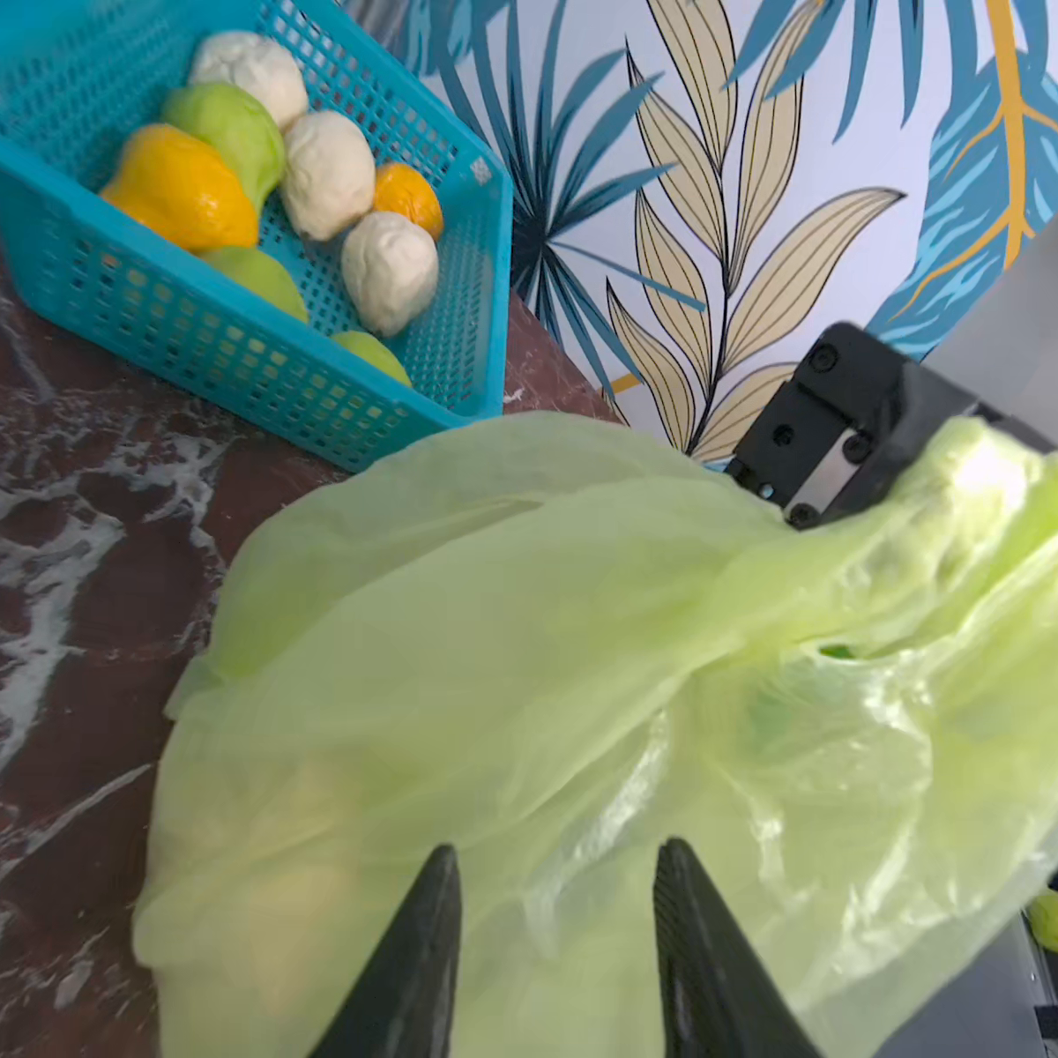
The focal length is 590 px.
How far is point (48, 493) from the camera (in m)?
0.271
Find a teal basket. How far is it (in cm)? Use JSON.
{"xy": [40, 78], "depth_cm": 27.3}
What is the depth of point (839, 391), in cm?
17.0
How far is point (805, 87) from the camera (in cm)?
54.1
